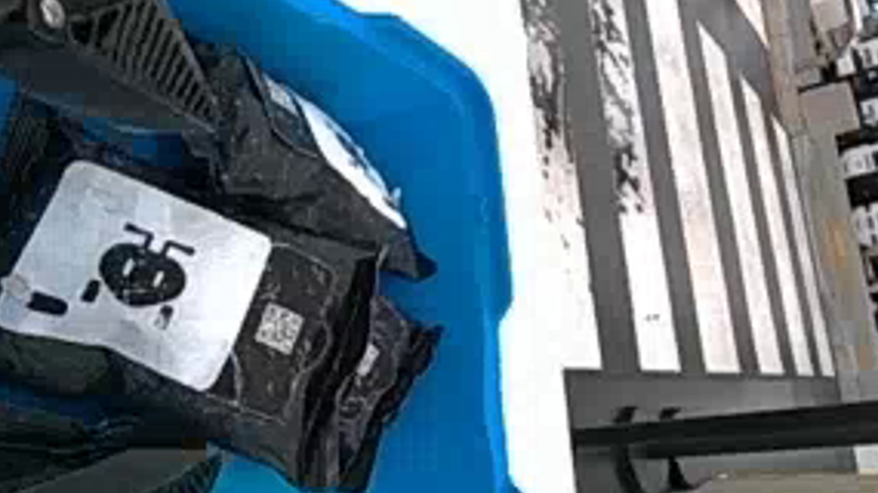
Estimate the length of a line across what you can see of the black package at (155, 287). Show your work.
Actual size ≈ 7.8 cm
Edge pixels: (117, 411), (190, 176)
Apparent size = √((190 − 117)² + (411 − 176)²) = 246 px
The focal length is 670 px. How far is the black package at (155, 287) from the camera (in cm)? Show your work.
Distance from the camera = focal length × actual size ÷ apparent size = 670 × 7.8 ÷ 246 = 21.2 cm
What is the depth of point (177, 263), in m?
0.209
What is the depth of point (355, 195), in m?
0.249
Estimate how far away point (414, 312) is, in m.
0.310
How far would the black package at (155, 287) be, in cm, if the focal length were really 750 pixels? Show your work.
Distance from the camera = focal length × actual size ÷ apparent size = 750 × 7.8 ÷ 246 = 23.8 cm
